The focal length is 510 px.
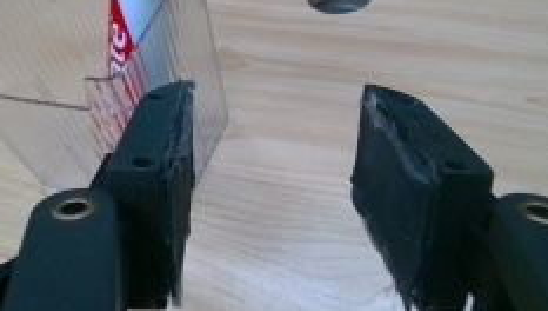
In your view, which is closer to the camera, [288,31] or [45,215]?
[45,215]

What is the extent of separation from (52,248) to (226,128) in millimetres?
253

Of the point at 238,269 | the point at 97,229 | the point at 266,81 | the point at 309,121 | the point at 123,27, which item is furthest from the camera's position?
the point at 266,81

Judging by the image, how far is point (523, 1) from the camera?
0.350m

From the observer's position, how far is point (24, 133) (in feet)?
0.826

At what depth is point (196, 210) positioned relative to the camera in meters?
0.277

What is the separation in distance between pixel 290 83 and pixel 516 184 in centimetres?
14.1

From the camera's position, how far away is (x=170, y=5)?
21.8cm

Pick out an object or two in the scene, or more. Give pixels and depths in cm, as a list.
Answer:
- bin (29, 78): 28.2 cm

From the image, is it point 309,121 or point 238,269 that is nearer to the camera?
point 238,269

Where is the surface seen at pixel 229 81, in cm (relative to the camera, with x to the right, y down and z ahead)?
(-3.0, -5.0, 33.8)

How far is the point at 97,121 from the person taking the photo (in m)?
0.221

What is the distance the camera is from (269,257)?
10.06 inches

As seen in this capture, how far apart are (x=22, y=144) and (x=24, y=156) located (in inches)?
0.60

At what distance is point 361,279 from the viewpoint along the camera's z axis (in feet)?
0.799

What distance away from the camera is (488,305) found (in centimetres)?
7.5

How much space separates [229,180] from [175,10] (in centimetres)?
10.3

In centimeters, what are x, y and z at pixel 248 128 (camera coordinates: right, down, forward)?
(-1.6, -1.7, 31.0)
